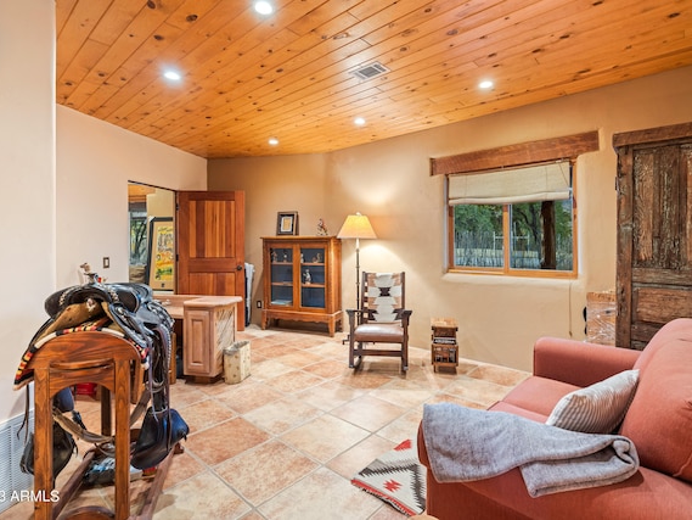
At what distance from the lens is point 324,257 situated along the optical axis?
16.2 feet

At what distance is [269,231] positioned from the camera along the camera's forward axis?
5543 mm

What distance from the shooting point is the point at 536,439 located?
99cm

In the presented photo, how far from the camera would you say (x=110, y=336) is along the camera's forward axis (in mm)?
1464

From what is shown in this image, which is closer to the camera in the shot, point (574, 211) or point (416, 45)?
point (416, 45)

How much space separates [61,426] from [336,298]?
140 inches

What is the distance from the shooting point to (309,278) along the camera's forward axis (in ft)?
16.5

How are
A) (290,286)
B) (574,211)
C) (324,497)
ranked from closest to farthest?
(324,497) → (574,211) → (290,286)

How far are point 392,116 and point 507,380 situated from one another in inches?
113

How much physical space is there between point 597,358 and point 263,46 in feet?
9.30

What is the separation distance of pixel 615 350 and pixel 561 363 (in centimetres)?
29

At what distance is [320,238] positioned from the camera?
15.9 ft

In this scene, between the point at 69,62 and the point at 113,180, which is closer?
the point at 69,62

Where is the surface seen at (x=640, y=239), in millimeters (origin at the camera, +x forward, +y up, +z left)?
(2047, 125, -1784)

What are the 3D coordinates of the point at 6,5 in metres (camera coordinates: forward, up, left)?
(1.74, 1.20, 1.60)

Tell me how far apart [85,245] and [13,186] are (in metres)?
2.39

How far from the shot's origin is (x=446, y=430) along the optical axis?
111cm

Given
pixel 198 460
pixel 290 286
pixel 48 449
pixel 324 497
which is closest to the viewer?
pixel 48 449

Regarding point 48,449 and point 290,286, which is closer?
point 48,449

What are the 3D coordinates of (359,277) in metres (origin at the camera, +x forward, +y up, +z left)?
(4.79, -0.23, -0.19)

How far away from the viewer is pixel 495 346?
3601 millimetres

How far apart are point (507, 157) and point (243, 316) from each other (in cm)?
400

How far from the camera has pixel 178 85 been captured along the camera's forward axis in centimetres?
305
